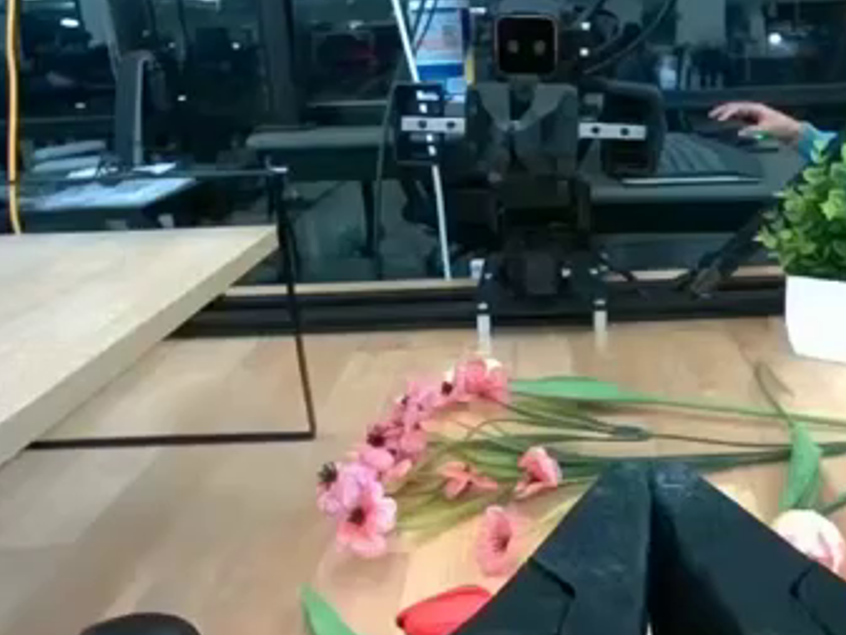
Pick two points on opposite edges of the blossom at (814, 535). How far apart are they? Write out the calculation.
Actual size: about 3.3 cm
Edge pixels: (783, 514), (845, 556)
Size in the image = sqrt((845 - 783)^2 + (556 - 514)^2) = 75 px
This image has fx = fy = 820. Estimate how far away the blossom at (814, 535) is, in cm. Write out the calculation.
Depth = focal length * actual size / size in the image = 820 * 3.3 / 75 = 36.1 cm
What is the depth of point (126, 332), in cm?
31.1
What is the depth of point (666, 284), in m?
0.773
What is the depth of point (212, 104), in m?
2.962
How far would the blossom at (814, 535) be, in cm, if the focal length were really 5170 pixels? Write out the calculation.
Depth = focal length * actual size / size in the image = 5170 * 3.3 / 75 = 227.5 cm
